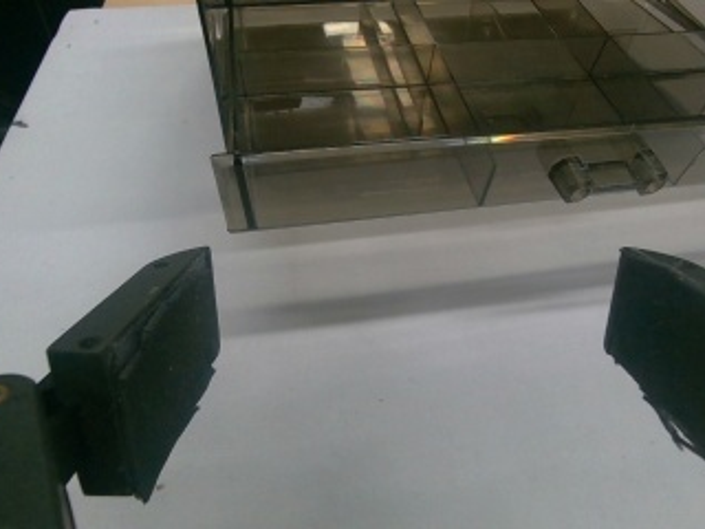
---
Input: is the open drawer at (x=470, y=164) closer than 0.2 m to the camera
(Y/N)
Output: Y.
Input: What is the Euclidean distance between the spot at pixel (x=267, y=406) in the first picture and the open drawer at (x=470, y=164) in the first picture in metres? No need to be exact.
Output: The 3D distance between the spot at pixel (x=267, y=406) in the first picture and the open drawer at (x=470, y=164) in the first picture comes to 0.09 m.
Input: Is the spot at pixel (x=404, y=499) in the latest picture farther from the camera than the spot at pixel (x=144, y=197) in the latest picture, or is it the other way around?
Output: Measured from the camera, the farther of the spot at pixel (x=404, y=499) in the latest picture and the spot at pixel (x=144, y=197) in the latest picture is the spot at pixel (x=144, y=197) in the latest picture.
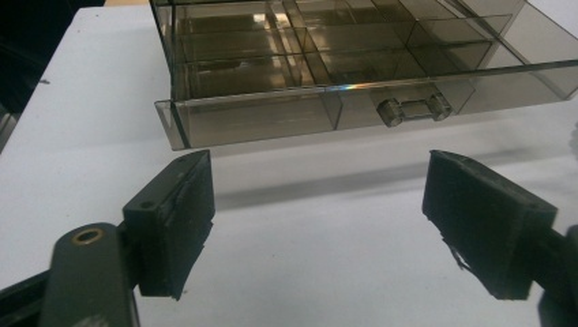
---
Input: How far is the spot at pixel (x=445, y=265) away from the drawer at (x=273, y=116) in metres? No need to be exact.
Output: distance from the spot at pixel (x=445, y=265) to the drawer at (x=273, y=116) is roughly 0.11 m
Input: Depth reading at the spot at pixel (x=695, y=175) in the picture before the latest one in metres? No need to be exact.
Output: The camera sees the spot at pixel (x=695, y=175) in the picture before the latest one at a depth of 0.16 m.
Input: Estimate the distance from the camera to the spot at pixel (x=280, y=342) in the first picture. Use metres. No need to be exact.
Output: In camera coordinates, the spot at pixel (x=280, y=342) in the first picture has a depth of 0.16 m.
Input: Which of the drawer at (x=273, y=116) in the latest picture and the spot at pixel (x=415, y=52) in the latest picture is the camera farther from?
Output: Of the drawer at (x=273, y=116) in the latest picture and the spot at pixel (x=415, y=52) in the latest picture, the more remote from the camera is the spot at pixel (x=415, y=52) in the latest picture.
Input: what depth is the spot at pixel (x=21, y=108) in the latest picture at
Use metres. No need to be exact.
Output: The scene depth at the spot at pixel (x=21, y=108) in the latest picture is 1.07 m.
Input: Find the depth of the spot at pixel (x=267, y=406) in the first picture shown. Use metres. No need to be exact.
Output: The spot at pixel (x=267, y=406) in the first picture shown appears at a camera distance of 0.15 m.
